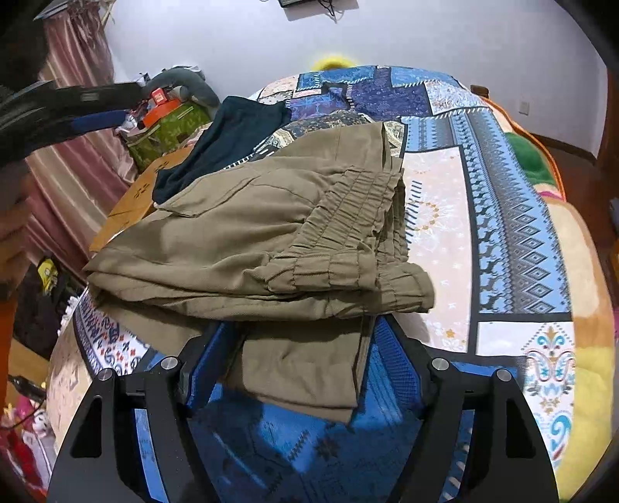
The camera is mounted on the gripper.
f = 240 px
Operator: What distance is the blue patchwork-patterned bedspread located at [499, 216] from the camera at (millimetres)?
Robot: 162 mm
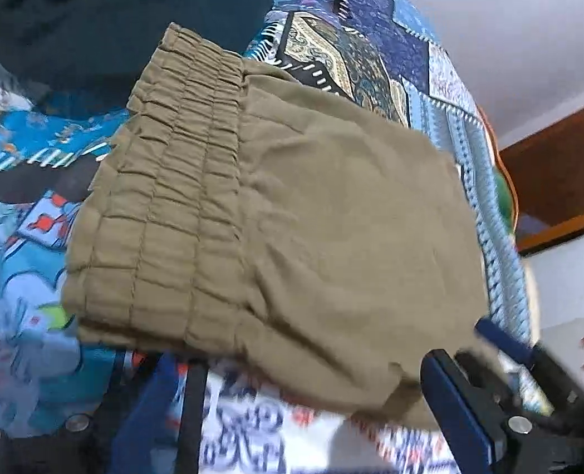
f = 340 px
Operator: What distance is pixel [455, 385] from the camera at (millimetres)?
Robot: 80 mm
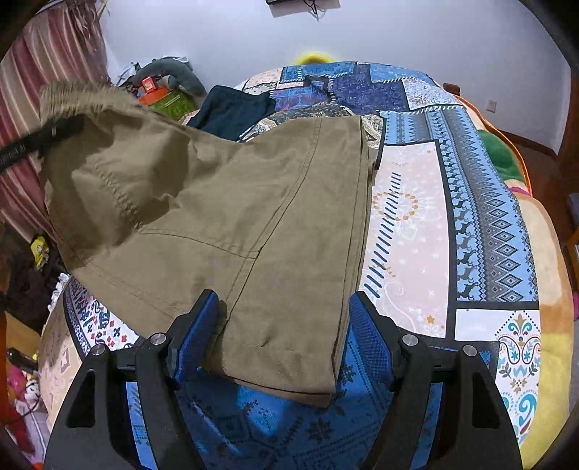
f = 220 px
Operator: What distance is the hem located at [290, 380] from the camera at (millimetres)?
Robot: 95 mm
